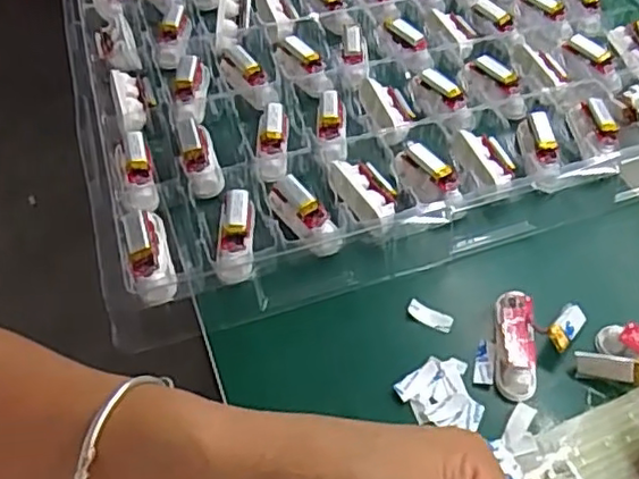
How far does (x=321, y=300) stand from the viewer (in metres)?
0.40

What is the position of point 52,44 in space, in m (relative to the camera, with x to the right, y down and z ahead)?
(-0.620, -0.455, 1.584)

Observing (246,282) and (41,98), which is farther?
(41,98)

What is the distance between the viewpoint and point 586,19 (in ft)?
1.77

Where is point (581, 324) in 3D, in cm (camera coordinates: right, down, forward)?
(15.0, 4.8, 38.5)

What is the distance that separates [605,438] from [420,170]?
0.631 ft

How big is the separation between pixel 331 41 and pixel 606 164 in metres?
0.25

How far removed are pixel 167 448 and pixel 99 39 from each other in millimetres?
398

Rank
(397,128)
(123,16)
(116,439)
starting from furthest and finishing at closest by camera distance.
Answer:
(123,16) > (397,128) > (116,439)

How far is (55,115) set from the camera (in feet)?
5.18

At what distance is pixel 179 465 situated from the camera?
24.0 centimetres

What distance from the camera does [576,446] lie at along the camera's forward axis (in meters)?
0.35

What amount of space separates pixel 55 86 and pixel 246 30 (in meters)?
1.20

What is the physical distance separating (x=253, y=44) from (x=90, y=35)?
12.6 centimetres

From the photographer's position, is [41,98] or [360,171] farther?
[41,98]

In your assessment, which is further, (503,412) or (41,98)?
(41,98)

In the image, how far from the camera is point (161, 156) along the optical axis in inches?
19.27

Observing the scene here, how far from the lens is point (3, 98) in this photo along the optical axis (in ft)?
5.26

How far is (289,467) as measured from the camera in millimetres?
226

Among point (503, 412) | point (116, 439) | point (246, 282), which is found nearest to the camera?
point (116, 439)

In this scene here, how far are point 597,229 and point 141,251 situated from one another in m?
0.29

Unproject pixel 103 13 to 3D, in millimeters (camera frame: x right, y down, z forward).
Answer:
(-178, -188, 558)

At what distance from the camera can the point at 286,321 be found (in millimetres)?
399
